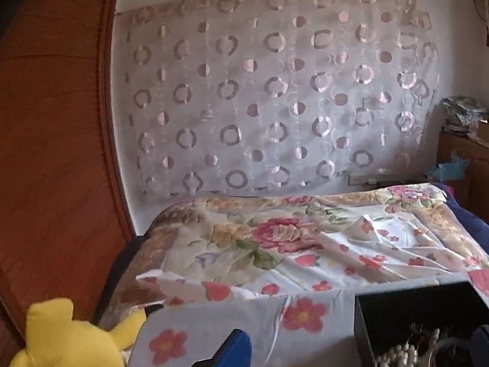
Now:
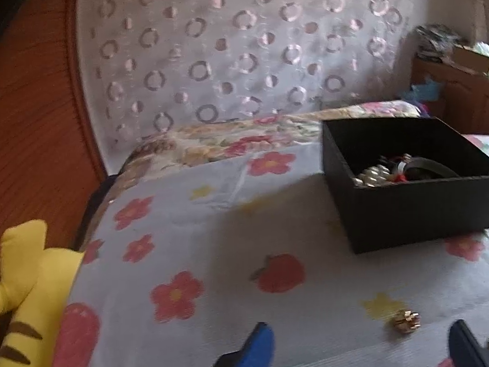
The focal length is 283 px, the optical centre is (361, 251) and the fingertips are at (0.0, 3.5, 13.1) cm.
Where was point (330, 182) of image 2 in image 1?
[361, 353]
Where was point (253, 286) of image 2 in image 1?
out of view
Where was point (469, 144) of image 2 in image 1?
out of view
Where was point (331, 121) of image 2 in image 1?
[365, 295]
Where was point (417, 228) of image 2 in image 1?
out of view
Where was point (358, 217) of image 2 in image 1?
out of view
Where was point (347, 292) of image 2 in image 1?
out of view
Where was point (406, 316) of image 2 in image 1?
out of view
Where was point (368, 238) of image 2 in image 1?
out of view
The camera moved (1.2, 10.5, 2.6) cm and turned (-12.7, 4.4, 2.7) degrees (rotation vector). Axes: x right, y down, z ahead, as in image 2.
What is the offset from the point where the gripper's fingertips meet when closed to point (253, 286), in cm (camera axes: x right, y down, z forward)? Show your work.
Same point in image 1: out of view, so can't triangulate
Depth ~ 17.6 cm
Right of the camera ~ -7.2 cm
Down from the camera ~ 2.3 cm
From the fingertips = (right, down, depth) - fingertips = (-7.2, 2.3, 17.6) - (0.0, 3.5, 13.1) = (-7.2, -1.2, 4.5) cm
If I closed now, would that point be between the fingertips? no
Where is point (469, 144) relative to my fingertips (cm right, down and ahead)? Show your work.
Same point in image 1: out of view, so can't triangulate
Depth ~ 23.0 cm
Right of the camera ~ 9.7 cm
Down from the camera ~ -9.7 cm
From the fingertips = (right, down, depth) - fingertips = (9.7, -9.7, 23.0) - (0.0, 3.5, 13.1) = (9.7, -13.2, 9.9) cm
If I closed now, would that point be between the fingertips? no
